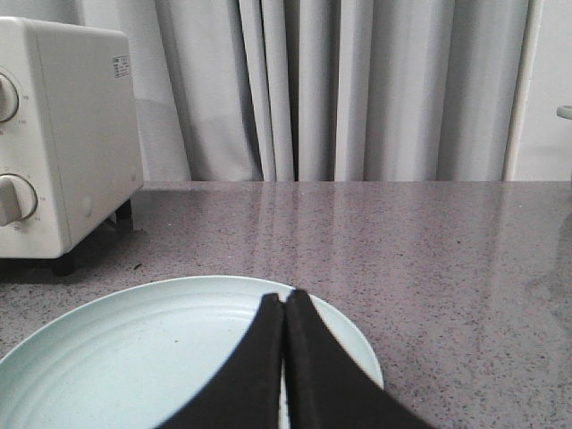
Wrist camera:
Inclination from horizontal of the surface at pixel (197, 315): 21 degrees
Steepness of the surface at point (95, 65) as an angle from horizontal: 89 degrees
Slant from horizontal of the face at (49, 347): 58 degrees
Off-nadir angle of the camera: 71 degrees
